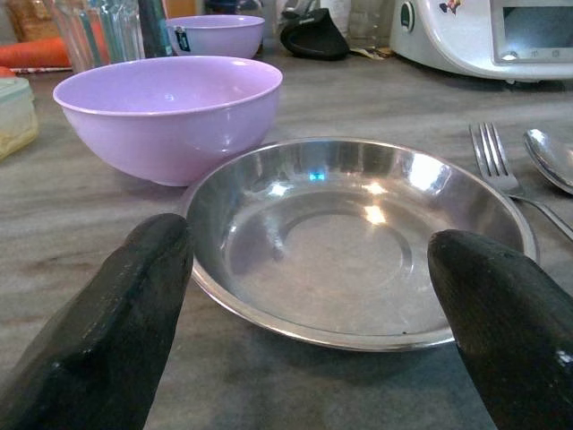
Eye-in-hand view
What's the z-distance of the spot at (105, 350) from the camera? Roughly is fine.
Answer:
6 centimetres
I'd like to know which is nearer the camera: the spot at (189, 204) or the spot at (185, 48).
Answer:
the spot at (189, 204)
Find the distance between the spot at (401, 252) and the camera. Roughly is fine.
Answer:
19 centimetres
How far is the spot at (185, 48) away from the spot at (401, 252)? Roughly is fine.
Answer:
41 centimetres
